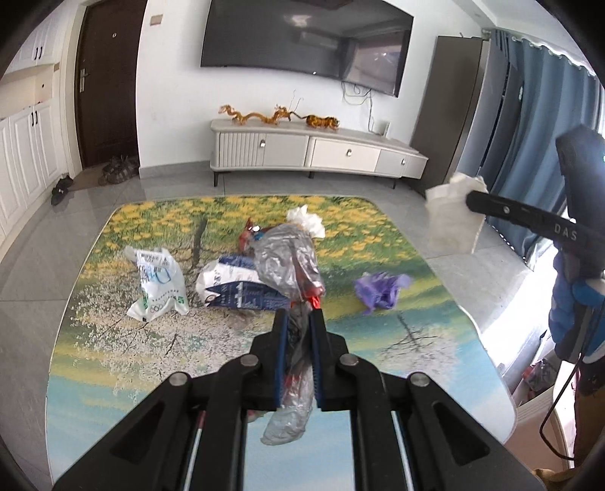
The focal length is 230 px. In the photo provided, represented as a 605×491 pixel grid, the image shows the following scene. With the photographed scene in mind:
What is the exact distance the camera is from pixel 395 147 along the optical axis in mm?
1668

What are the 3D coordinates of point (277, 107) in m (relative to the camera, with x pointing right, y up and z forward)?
(-0.151, 1.027, 1.385)

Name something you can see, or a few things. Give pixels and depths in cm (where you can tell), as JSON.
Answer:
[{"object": "blue curtain", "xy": [537, 124]}, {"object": "blue-and-white pack", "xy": [235, 291], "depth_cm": 25.2}, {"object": "low TV cabinet", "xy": [318, 149], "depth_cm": 149.3}, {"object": "white printed bag", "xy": [157, 283], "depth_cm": 23.4}, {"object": "flower-print table", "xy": [378, 340], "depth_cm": 25.8}, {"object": "crinkled clear plastic bag", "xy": [284, 260]}]

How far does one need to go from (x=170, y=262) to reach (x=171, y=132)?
1.58 m

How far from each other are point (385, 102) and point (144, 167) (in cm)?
208.5

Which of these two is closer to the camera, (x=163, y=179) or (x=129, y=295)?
(x=129, y=295)

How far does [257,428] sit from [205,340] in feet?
0.36

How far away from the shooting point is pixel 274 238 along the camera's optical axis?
0.14 metres

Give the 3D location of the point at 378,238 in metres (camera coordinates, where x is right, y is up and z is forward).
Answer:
(0.150, 0.030, 0.420)

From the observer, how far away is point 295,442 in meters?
0.16

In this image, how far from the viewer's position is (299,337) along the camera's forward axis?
11.2cm

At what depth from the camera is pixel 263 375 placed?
7.1cm

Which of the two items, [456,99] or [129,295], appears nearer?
[129,295]

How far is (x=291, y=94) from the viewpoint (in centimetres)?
139.3

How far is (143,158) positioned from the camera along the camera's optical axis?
136.7 cm

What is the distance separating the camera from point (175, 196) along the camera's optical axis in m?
1.30

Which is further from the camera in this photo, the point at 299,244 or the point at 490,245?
the point at 490,245

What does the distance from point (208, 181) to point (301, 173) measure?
29.27 inches
